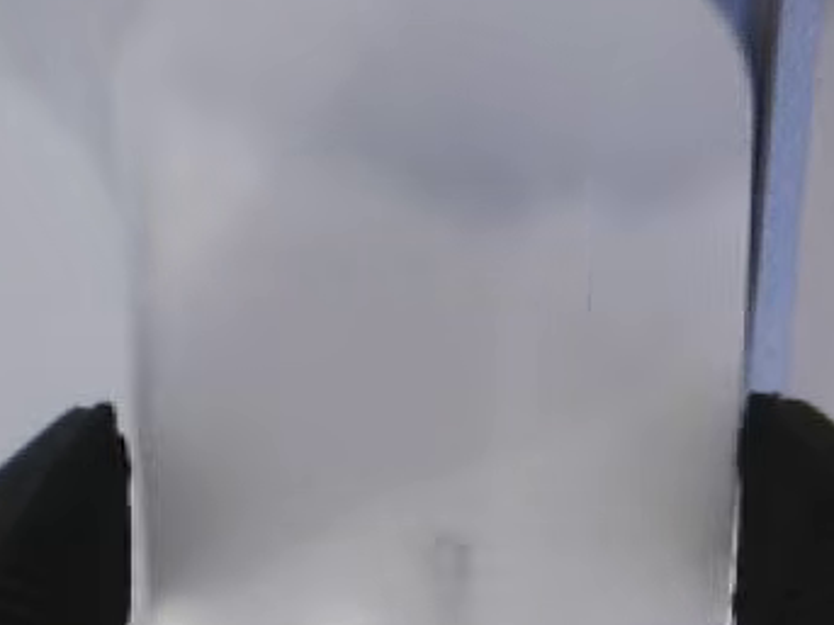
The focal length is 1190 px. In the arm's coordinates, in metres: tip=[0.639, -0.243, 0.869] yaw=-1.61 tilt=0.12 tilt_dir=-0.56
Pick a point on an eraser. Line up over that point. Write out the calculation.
Eraser: pixel (436, 227)
Spot straight below the gripper: (427, 468)
Gap right in the picture ≈ 0.001 m
Gap up in the picture ≈ 0.025 m
Picture right, in the arm's axes = (cos(yaw), sin(yaw)) = (cos(-1.61), sin(-1.61)) = (-0.039, -0.999)
Picture up, in the arm's axes = (-sin(yaw), cos(yaw)) = (0.999, -0.039)
Move = gap right × picture right + gap up × picture up = 0.001 × (-0.039, -0.999) + 0.025 × (0.999, -0.039) = (0.025, -0.002) m
New position = tip + move = (0.639, -0.243) + (0.025, -0.002) = (0.664, -0.245) m
Distance to move = √(0.025² + (-0.002)²) = 0.025 m
Lined up before the move (within 0.02 m)? 0.025 ≥ 0.02, so no
